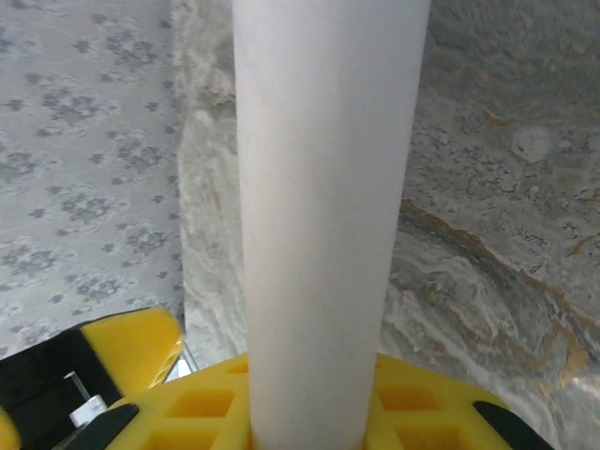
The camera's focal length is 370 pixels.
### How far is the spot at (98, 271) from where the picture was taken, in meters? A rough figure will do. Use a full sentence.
In camera coordinates, the spot at (98, 271) has a depth of 0.47 m.

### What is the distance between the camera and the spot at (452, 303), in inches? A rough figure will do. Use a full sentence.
The spot at (452, 303) lies at roughly 5 in from the camera.

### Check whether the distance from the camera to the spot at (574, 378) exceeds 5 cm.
Yes

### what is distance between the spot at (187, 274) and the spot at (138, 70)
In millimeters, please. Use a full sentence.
The estimated distance from the spot at (138, 70) to the spot at (187, 274) is 240 mm.

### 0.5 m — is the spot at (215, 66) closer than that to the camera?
Yes

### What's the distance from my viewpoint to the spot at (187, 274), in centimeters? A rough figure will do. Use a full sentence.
The spot at (187, 274) sits 45 cm from the camera.

